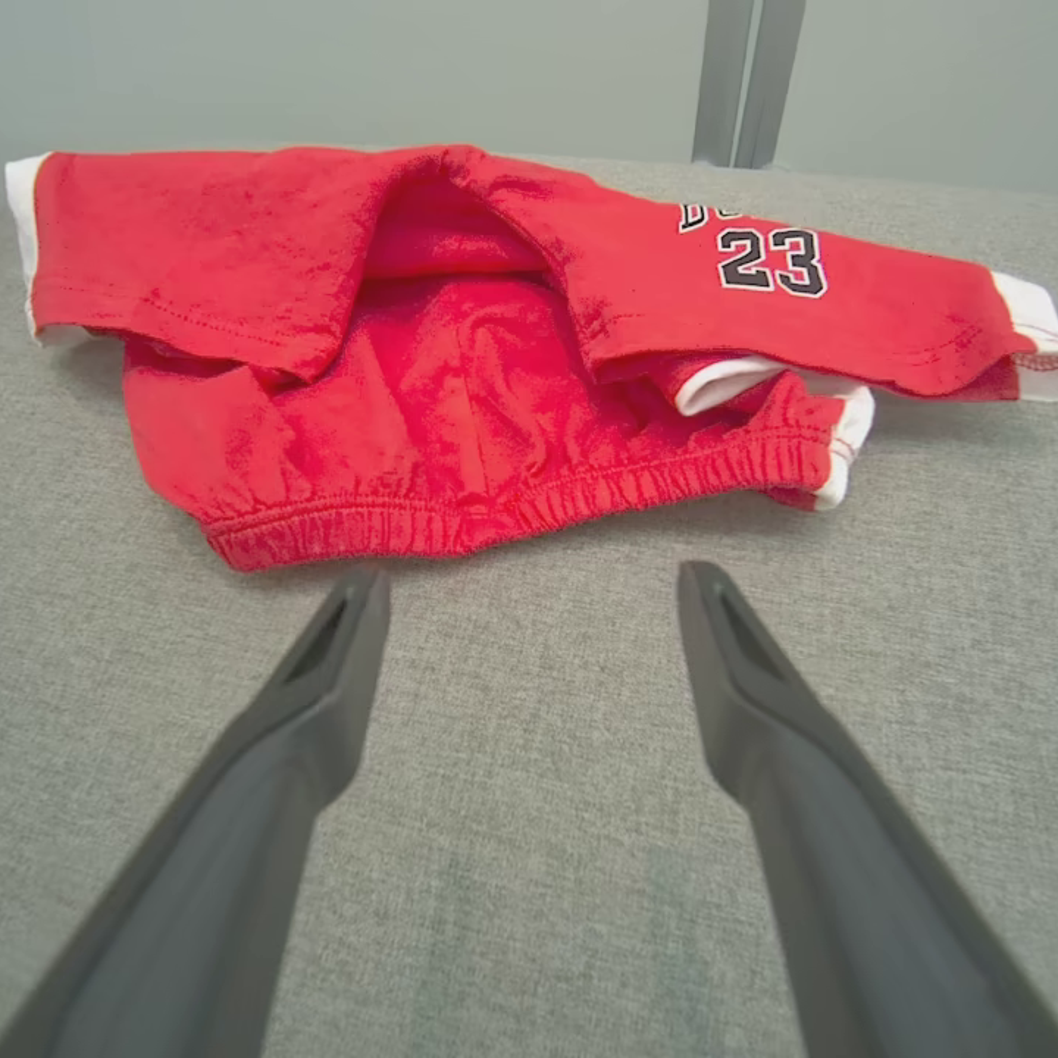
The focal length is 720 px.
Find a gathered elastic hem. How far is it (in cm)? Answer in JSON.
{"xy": [340, 526], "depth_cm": 20.9}
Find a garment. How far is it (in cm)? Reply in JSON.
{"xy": [470, 350], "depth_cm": 25.3}
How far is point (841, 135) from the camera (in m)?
0.62
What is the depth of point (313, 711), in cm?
8.1
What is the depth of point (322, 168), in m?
0.25
